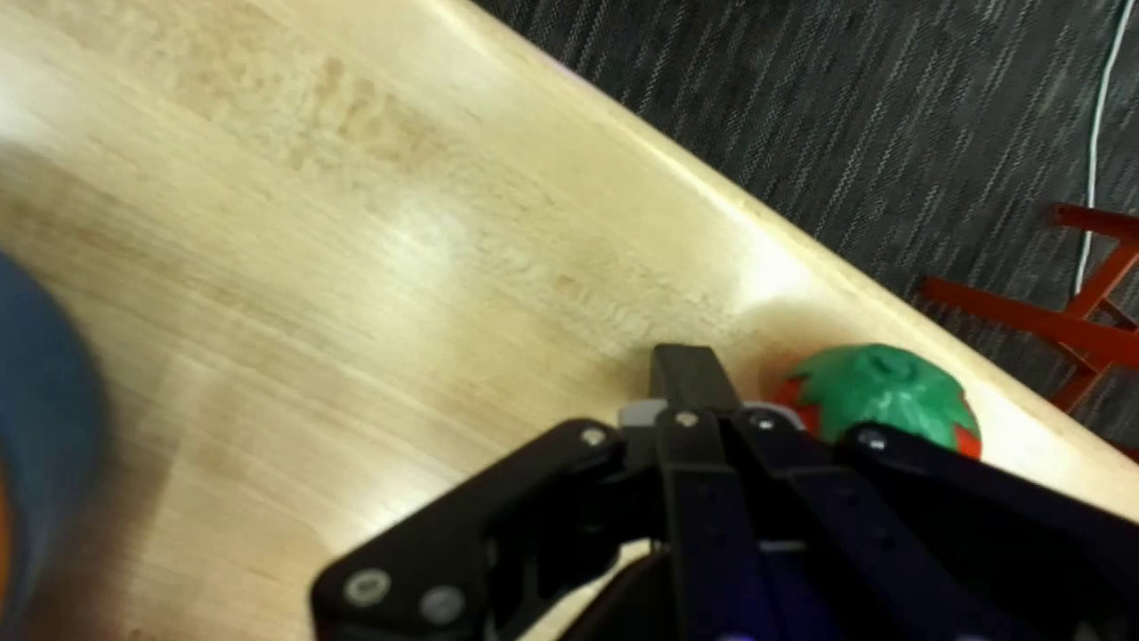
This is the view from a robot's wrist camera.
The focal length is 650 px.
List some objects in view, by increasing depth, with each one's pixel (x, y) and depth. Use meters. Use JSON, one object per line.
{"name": "blue bowl", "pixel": [52, 413], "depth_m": 0.133}
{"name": "red and green toy strawberry", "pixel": [833, 391], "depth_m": 0.155}
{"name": "red metal stand", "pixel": [1095, 335], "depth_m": 0.926}

